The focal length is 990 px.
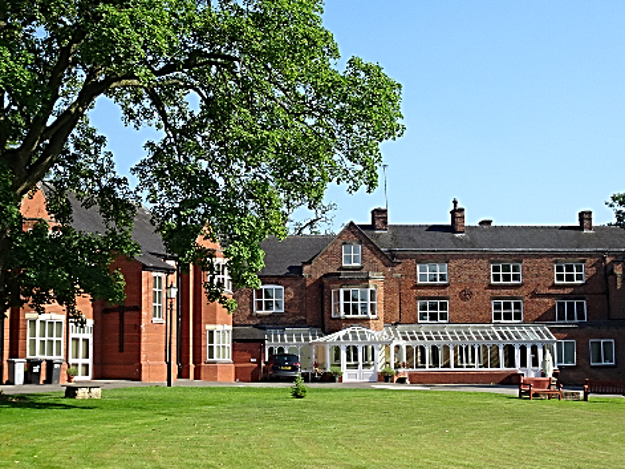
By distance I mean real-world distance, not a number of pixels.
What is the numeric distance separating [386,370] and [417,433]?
33110 mm

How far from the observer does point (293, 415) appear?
24284 mm

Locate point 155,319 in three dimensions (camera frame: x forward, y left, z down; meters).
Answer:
(46.40, 7.29, 3.96)

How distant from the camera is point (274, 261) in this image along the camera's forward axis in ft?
194

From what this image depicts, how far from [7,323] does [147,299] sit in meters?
6.95

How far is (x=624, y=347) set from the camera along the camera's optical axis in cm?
5728

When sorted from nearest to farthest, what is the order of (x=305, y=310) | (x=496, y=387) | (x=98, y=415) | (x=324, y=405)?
(x=98, y=415) → (x=324, y=405) → (x=496, y=387) → (x=305, y=310)

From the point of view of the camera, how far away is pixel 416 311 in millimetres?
59052

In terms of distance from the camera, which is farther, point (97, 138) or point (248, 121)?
point (97, 138)

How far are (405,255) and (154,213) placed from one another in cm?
3397

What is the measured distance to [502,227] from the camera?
6159 cm

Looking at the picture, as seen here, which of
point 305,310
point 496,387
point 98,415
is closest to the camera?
point 98,415

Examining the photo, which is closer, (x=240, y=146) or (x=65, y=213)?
(x=240, y=146)

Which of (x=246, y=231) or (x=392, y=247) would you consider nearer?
(x=246, y=231)

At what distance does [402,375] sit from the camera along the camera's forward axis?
5442 cm

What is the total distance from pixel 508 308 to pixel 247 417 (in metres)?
38.4

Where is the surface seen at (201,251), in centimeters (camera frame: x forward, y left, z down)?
(2468, 276, 43)

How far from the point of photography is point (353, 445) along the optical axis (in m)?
17.5

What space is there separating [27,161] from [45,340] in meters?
17.8

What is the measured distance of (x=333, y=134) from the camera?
25722 mm

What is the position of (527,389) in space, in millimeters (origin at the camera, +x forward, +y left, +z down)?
(35883, -7885, 5699)

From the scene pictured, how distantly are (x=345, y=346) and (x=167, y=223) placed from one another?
31210 mm

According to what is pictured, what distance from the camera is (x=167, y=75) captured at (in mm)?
25991
